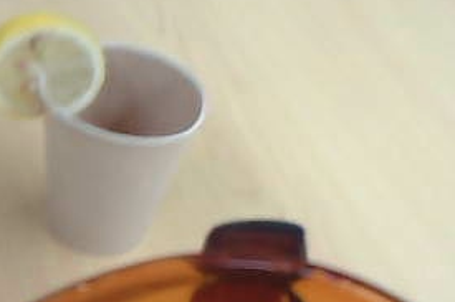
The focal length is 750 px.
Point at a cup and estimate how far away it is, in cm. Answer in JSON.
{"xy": [114, 154], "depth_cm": 33.4}
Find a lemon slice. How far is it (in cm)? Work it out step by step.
Pixel: (40, 60)
Edge pixels: (38, 14), (38, 114)
Span in pixels = 114 - 14 = 100 px
Physical span ≈ 4.7 cm
Distance from the camera = focal length * physical span / span in pixels = 750 * 4.7 / 100 = 35.2 cm
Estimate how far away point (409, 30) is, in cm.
69.8
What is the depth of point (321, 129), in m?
0.539
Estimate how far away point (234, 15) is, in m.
0.618
